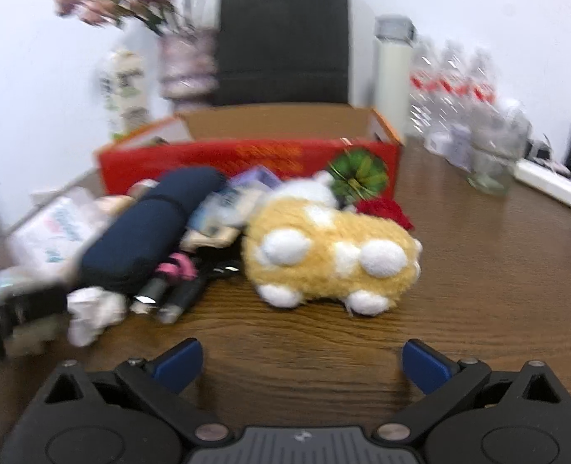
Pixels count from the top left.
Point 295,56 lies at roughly 0.49 metres from the camera.
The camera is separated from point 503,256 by 0.23 metres.
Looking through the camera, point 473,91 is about 0.49 metres away.
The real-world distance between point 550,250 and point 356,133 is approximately 0.33 metres.
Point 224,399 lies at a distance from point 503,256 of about 0.25 metres.
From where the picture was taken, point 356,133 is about 0.47 metres away.
